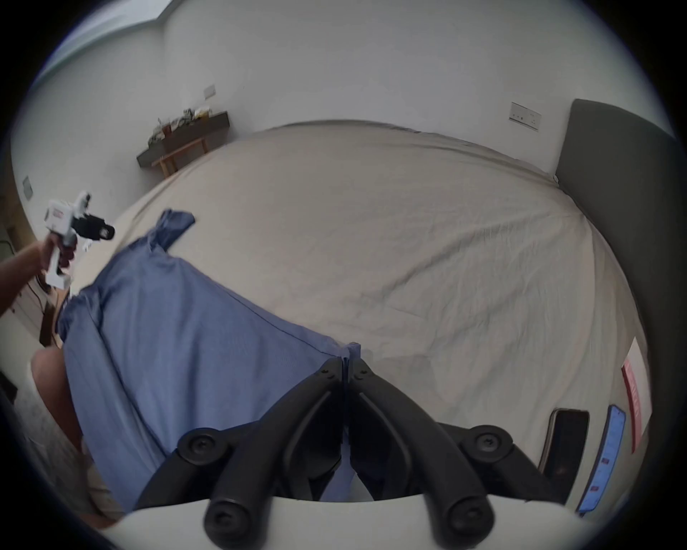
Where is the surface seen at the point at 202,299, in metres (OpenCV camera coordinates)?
(-0.176, 0.031, 0.215)

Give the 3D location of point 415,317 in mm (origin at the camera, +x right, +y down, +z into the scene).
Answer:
(73, 42, 193)

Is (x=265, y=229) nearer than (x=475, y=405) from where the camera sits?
No

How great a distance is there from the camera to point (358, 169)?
1.464 feet

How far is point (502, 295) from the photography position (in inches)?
7.78

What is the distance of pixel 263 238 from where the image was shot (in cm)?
29.1

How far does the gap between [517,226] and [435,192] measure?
0.588 ft

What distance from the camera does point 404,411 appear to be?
0.201 feet

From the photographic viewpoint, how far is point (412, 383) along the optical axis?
0.152m

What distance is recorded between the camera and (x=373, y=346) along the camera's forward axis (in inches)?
6.98

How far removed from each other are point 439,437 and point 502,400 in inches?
6.10

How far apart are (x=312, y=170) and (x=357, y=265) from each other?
0.343 m

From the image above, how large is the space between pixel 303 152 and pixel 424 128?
2.329 feet

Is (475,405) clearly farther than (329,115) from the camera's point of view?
No

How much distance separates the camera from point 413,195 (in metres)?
0.351

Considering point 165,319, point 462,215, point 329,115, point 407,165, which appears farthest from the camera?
point 329,115

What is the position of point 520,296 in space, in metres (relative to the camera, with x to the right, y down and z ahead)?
(0.226, 0.027, 0.193)

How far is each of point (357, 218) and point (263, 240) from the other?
5.82 inches

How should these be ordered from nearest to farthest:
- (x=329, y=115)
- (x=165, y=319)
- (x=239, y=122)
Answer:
1. (x=165, y=319)
2. (x=329, y=115)
3. (x=239, y=122)

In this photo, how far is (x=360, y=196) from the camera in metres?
0.354

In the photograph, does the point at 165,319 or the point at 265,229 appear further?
the point at 265,229

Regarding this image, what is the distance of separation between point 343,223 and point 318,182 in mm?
173

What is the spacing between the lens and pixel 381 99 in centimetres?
80.3
